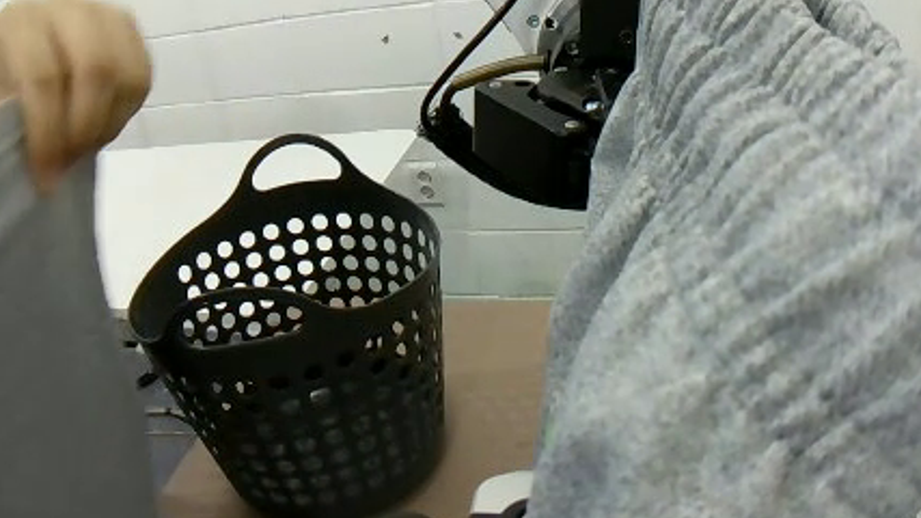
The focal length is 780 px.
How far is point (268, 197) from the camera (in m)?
0.674
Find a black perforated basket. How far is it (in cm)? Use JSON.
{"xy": [350, 415], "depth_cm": 51.4}
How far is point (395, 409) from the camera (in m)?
0.544
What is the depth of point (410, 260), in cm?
65.2
